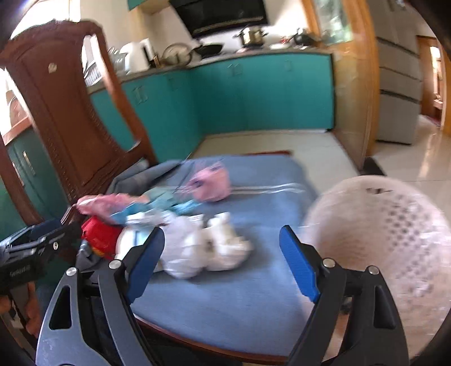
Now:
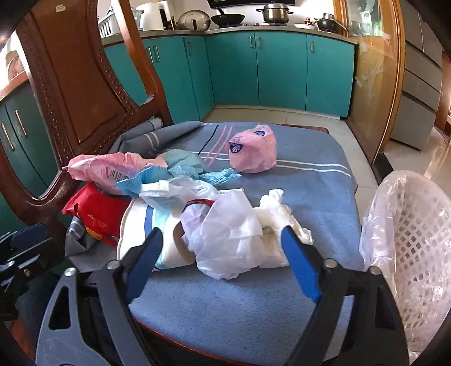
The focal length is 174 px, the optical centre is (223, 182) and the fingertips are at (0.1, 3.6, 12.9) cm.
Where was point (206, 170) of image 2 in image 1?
[179, 202]
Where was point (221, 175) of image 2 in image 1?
[186, 205]
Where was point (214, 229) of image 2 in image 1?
[171, 242]
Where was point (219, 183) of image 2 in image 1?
[185, 211]
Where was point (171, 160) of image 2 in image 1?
[152, 196]
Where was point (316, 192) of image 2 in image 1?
[266, 210]
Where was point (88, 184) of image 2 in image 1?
[92, 217]
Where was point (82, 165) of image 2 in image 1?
[87, 203]
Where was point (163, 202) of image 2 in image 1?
[143, 227]
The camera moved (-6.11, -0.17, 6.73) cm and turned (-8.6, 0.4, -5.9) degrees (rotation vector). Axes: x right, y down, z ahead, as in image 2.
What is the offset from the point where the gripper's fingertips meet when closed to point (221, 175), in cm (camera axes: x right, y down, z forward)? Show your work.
In image 1: (186, 205)
Lens distortion: small
With the camera's turn undone = (186, 205) rotated by (8.6, -0.4, 5.9) degrees = (184, 175)
Shift in x = 184 - 221 = -37 px
Pixels from centre = 184 - 223 = -39 px
Depth = (focal length * move right - pixels from centre * move ahead) / shift = (174 * (-6.11) - (-39) * 6.73) / (-37) = (-1063.14 - (-262.47)) / (-37) = -800.67 / (-37) = 21.6 cm
Right of the camera = (x - centre x) * depth / focal length = (221 - 223) * 21.6 / 174 = -0.2 cm
Down from the camera = (y - centre y) * depth / focal length = (175 - 182) * 21.6 / 174 = -0.9 cm
From the fingertips = (right, down, depth) - fingertips = (-0.2, -0.9, 21.6) - (0.1, 3.6, 12.9) = (-0.3, -4.5, 8.7) cm
Between the fingers? no
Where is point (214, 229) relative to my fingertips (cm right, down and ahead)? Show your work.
In image 1: (171, 242)
Lens distortion: too large to triangulate
Estimated depth ~ 12.4 cm
Right of the camera = (x - centre x) * depth / focal length = (214 - 223) * 12.4 / 174 = -0.6 cm
Down from the camera = (y - centre y) * depth / focal length = (229 - 182) * 12.4 / 174 = 3.3 cm
From the fingertips = (right, down, depth) - fingertips = (-0.6, 3.3, 12.4) - (0.1, 3.6, 12.9) = (-0.7, -0.3, -0.5) cm
Between the fingers? yes
